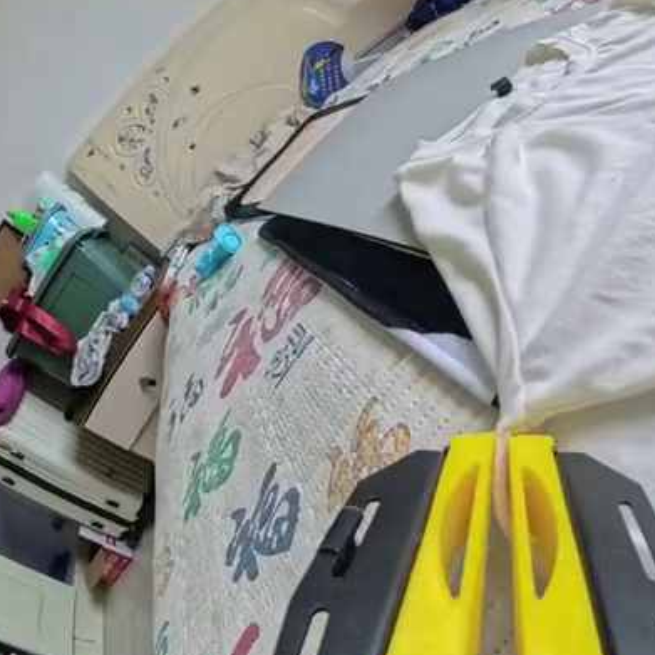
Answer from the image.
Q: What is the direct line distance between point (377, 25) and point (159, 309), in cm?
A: Just about 275.6 cm.
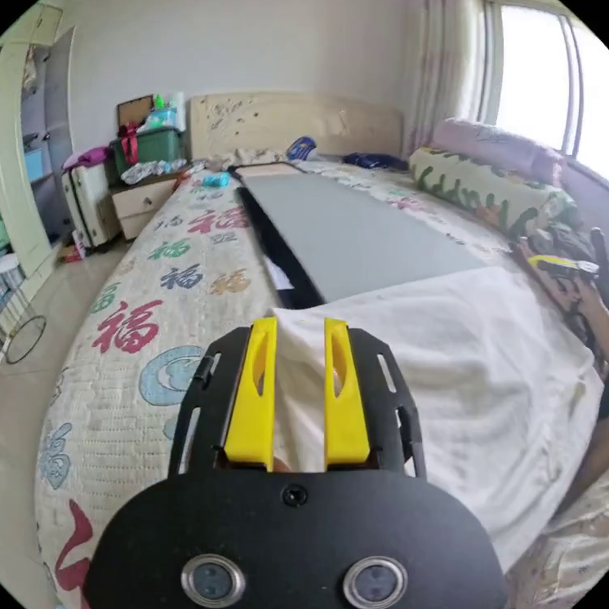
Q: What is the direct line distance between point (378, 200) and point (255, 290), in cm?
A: Just about 132.7 cm.
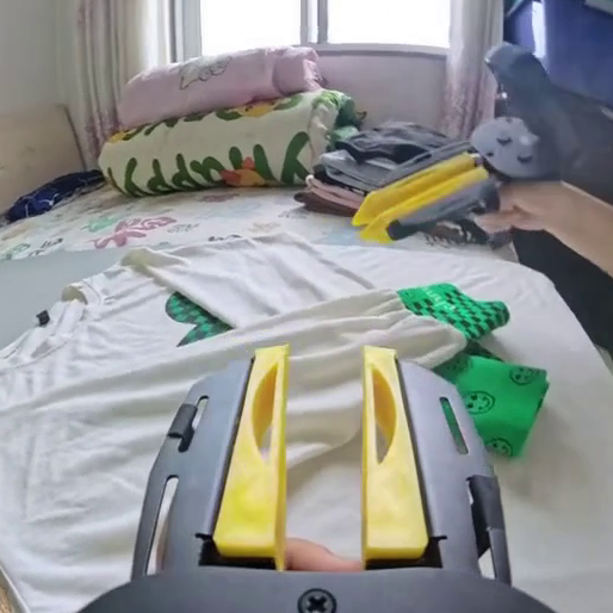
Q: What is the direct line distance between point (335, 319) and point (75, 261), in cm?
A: Just about 118.6 cm.
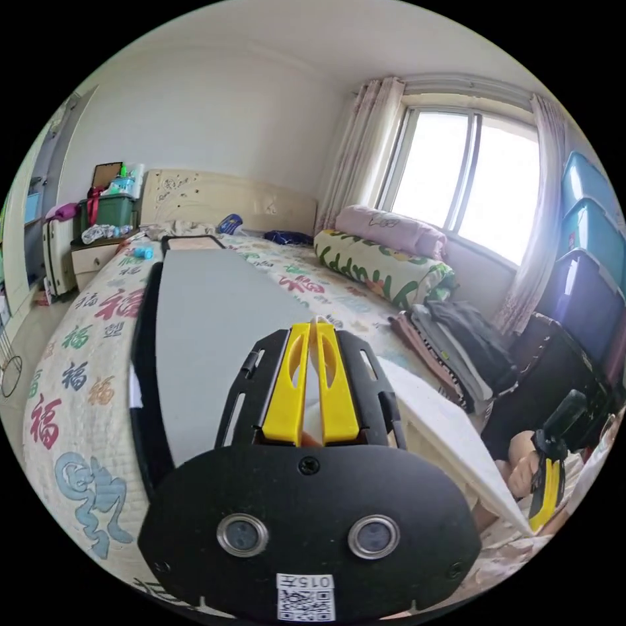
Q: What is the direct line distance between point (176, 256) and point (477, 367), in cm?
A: Just about 264.5 cm.
